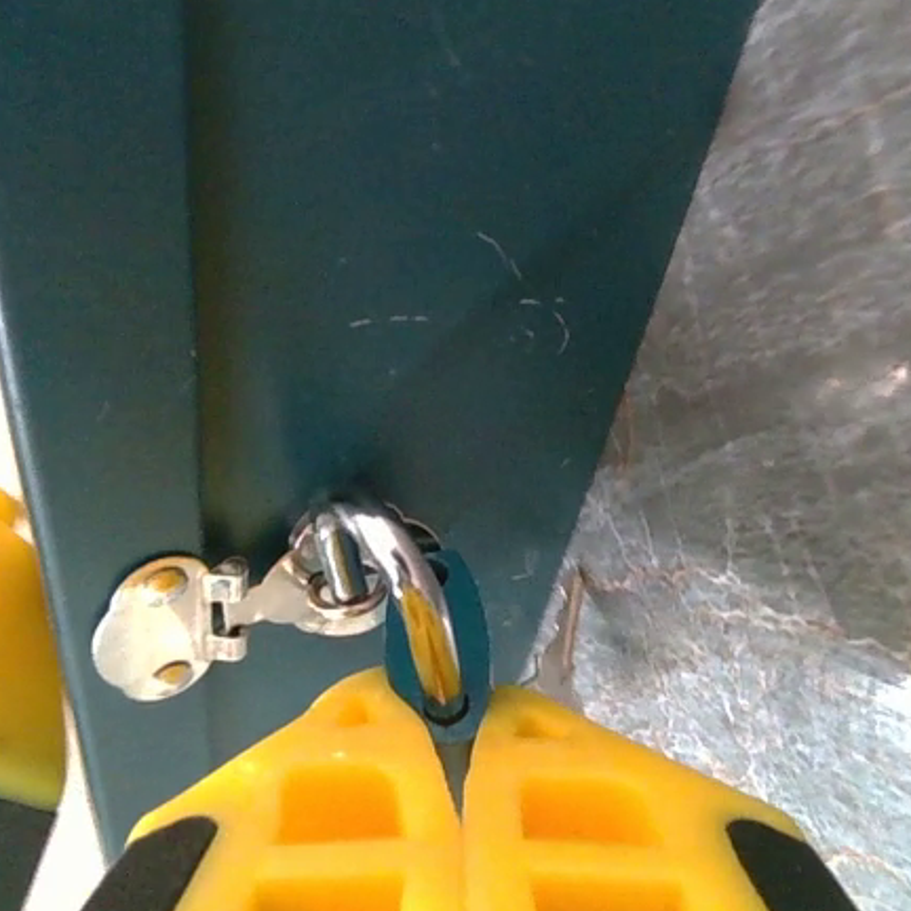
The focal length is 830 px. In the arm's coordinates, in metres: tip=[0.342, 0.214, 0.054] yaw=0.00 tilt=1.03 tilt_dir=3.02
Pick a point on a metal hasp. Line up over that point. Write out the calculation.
Metal hasp: pixel (178, 625)
Where the gripper would land: (701, 631)
Gap right in the picture ≈ -0.021 m
Gap up in the picture ≈ 0.011 m
Picture right, in the arm's axes = (cos(yaw), sin(yaw)) = (cos(0.00), sin(0.00)) = (1.000, 0.000)
Picture up, in the arm's axes = (-sin(yaw), cos(yaw)) = (0.000, 1.000)
Move = gap right × picture right + gap up × picture up = -0.021 × (1.000, 0.000) + 0.011 × (0.000, 1.000) = (-0.021, 0.011) m
Goal = tip + move = (0.342, 0.214) + (-0.021, 0.011) = (0.321, 0.225) m
Distance to move = √((-0.021)² + 0.011²) = 0.024 m
Lined up to begin with (within 0.02 m)? 0.024 ≥ 0.02, so no
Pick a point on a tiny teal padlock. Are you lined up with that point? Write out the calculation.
Tiny teal padlock: pixel (424, 656)
Where the gripper would land: (701, 631)
Gap right in the picture ≈ 0.002 m
Gap up in the picture ≈ 0.014 m, ignoring height (the point only appears below the landing spot because of the viewpoint)
Picture right, in the arm's axes = (cos(yaw), sin(yaw)) = (cos(0.00), sin(0.00)) = (1.000, 0.000)
Picture up, in the arm's axes = (-sin(yaw), cos(yaw)) = (0.000, 1.000)
Move = gap right × picture right + gap up × picture up = 0.002 × (1.000, 0.000) + 0.014 × (0.000, 1.000) = (0.002, 0.014) m
Goal = tip + move = (0.342, 0.214) + (0.002, 0.014) = (0.344, 0.228) m
Distance to move = √(0.002² + 0.014²) = 0.014 m
Lined up (within 0.02 m)? 0.014 < 0.02, so yes
